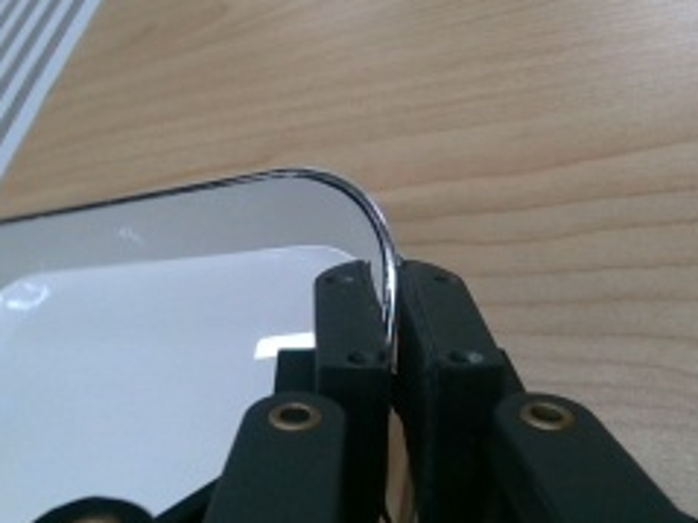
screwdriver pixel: no screwdriver visible
measured depth of the tray at (121,366): 17.1 centimeters
